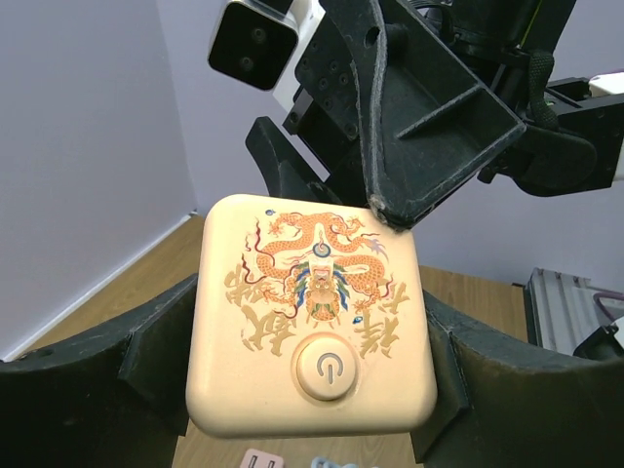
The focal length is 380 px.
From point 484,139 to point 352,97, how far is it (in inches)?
2.78

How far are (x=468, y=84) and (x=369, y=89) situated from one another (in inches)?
1.59

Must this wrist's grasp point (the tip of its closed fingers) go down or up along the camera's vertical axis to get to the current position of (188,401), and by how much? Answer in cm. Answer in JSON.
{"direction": "down", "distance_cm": 1.9}

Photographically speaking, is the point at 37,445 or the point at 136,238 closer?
the point at 37,445

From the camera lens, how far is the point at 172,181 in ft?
2.712

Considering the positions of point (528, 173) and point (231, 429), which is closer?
point (231, 429)

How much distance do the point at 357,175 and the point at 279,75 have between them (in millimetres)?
83

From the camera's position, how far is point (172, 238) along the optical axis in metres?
0.811

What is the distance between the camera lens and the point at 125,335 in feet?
0.284

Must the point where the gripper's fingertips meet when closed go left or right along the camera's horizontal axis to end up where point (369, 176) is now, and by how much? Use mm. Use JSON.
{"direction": "right", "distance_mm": 22}

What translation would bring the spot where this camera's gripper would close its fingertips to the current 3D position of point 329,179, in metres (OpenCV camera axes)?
(0.014, -0.049, 0.062)

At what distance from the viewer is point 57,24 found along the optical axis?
531 millimetres

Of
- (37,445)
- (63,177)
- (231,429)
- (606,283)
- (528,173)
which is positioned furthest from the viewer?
(606,283)

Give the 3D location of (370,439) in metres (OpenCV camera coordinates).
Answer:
(0.067, 0.240, 0.456)

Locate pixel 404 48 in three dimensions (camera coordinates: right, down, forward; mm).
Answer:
(35, -76, 150)

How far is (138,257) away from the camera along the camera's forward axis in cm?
75.3

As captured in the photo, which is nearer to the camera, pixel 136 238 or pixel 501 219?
pixel 501 219

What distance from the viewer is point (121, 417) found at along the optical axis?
0.080 m

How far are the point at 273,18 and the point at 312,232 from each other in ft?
0.517

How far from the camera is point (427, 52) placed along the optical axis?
5.78 inches

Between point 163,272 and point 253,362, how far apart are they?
0.686 m

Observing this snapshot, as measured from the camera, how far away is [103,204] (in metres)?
0.668

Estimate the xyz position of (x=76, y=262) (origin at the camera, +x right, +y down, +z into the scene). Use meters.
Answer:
(-0.404, 0.039, 0.641)

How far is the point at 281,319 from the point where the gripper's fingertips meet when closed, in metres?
0.059

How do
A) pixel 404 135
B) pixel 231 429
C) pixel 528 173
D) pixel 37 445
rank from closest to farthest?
pixel 37 445 → pixel 231 429 → pixel 404 135 → pixel 528 173

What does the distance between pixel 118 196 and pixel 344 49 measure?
63.8 centimetres

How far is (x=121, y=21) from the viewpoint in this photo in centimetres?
62.4
